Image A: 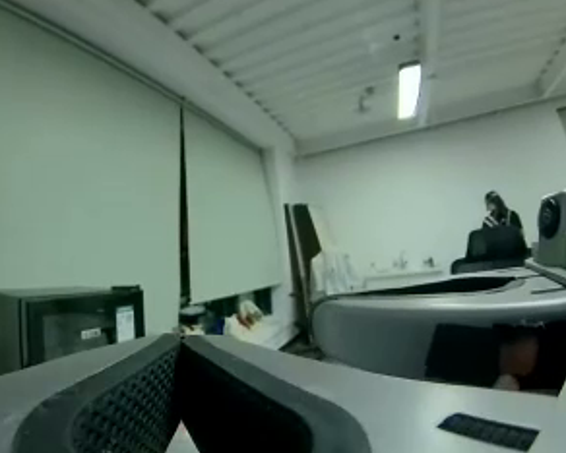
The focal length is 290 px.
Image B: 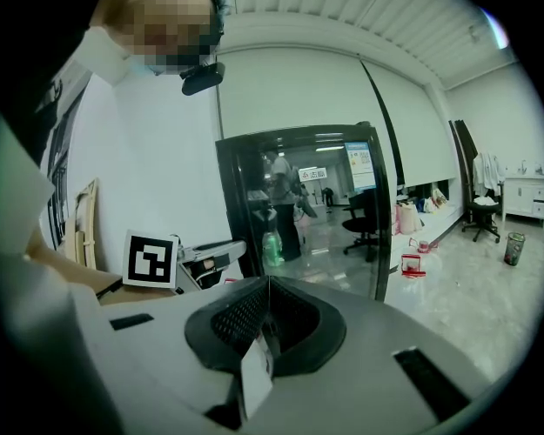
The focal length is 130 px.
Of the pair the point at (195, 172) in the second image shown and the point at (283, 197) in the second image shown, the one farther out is the point at (195, 172) in the second image shown.
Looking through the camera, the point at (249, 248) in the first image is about 10.7 ft away.
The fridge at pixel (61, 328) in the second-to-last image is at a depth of 1.9 ft.
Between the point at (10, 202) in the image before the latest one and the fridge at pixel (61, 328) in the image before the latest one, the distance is 2.9 ft.
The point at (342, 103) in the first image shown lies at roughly 12.1 ft from the camera.
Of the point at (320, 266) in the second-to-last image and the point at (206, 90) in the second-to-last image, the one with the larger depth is the point at (320, 266) in the second-to-last image.
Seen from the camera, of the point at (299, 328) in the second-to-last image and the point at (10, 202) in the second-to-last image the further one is the point at (299, 328) in the second-to-last image.
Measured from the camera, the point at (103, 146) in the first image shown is 5.1 ft away.
